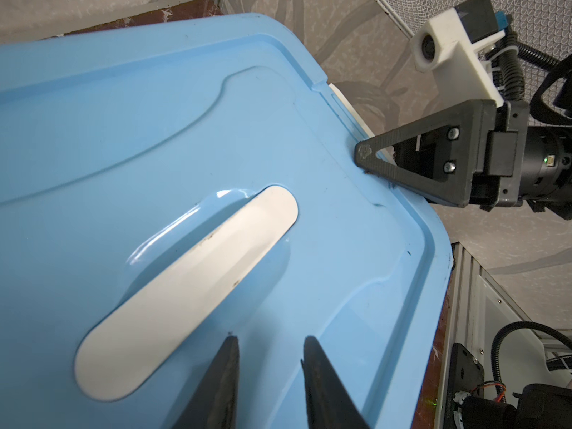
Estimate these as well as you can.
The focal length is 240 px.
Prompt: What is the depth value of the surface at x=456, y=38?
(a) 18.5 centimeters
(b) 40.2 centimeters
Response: (a)

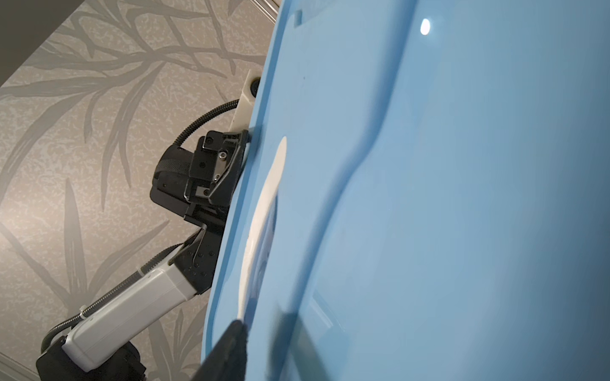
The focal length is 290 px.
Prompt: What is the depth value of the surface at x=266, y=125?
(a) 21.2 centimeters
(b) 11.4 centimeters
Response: (a)

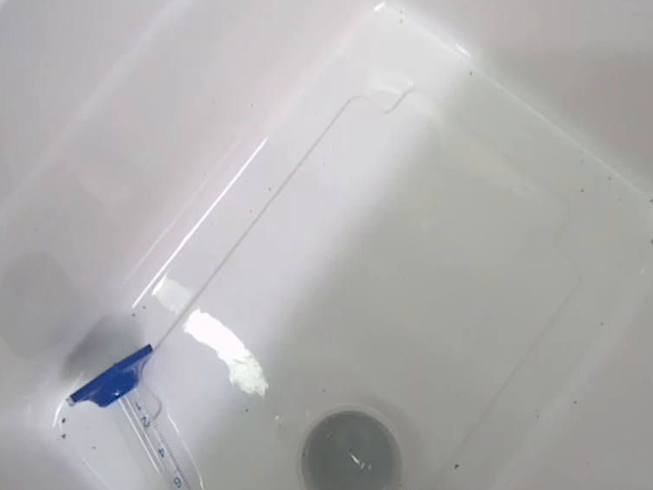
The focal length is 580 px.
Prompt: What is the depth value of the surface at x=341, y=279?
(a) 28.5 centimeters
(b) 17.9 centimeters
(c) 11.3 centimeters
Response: (a)

